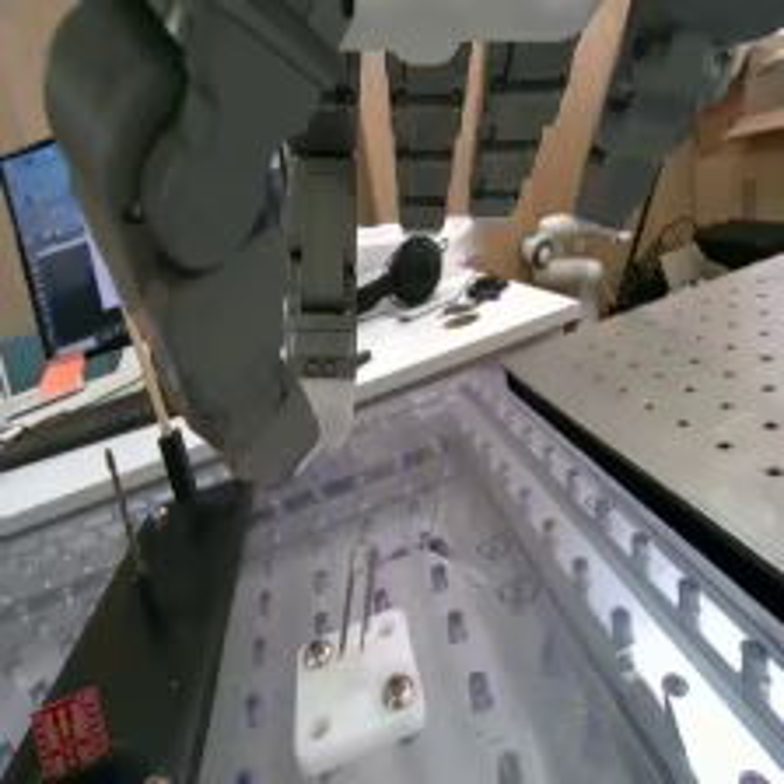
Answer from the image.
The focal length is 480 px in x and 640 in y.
Could you check which is nearer to the camera, the black panel or the small white block? Reply in plain English.
Answer:
Checking the black panel against the small white block, the one with less depth is the small white block.
How much jaw opening does the small white block require? (Unit: centimetres) Reply in plain English.
Answer:
In reality, the small white block is 3.9 cm wide.
Determine the distance from the black panel to the small white block. (Unit: centimetres) Reply in plain English.
Answer:
Going straight from the black panel to the small white block covers 10.5 cm.
